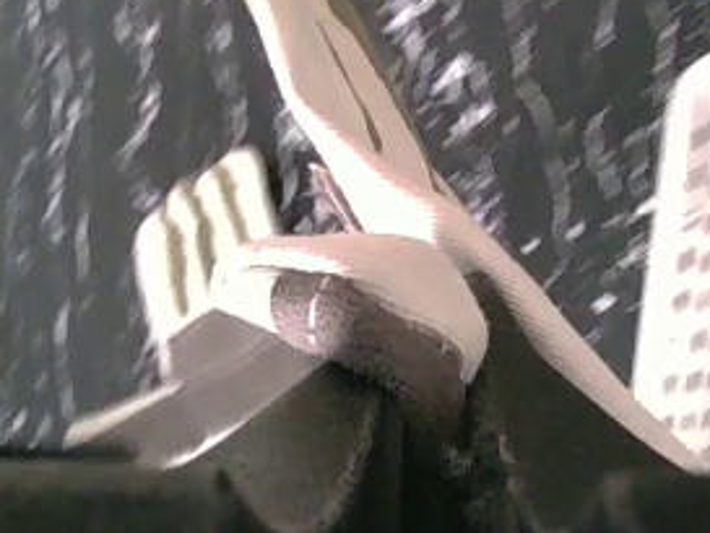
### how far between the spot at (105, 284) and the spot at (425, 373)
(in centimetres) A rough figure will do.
My estimate is 69 centimetres.

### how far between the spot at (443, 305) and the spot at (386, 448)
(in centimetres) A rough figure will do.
My estimate is 3 centimetres.

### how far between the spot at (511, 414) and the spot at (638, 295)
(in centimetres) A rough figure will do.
My estimate is 37 centimetres.

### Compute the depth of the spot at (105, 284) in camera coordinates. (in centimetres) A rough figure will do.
Estimated at 77 centimetres.

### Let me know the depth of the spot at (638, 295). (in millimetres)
The camera is 446 millimetres from the spot at (638, 295).

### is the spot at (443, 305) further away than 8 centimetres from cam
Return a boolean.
true

